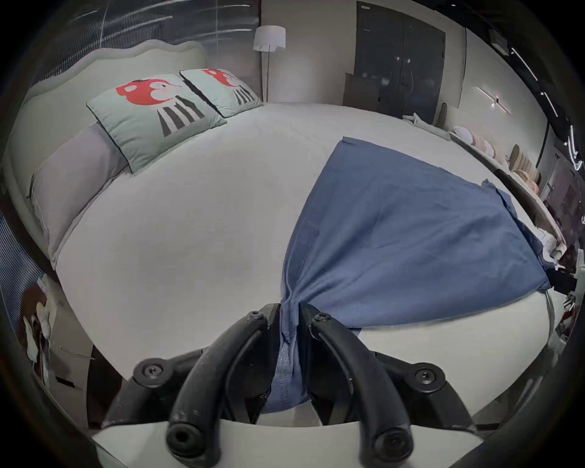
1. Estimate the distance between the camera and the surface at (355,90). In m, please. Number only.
1.323
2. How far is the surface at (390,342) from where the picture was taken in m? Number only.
0.111
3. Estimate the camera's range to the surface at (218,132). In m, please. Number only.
0.455
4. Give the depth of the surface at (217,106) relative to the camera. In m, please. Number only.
0.625
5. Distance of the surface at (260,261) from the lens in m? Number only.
0.162
